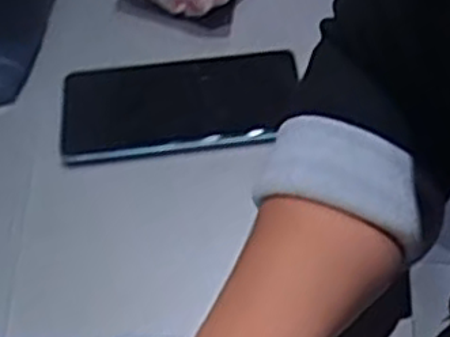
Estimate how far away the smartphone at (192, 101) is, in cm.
55.6
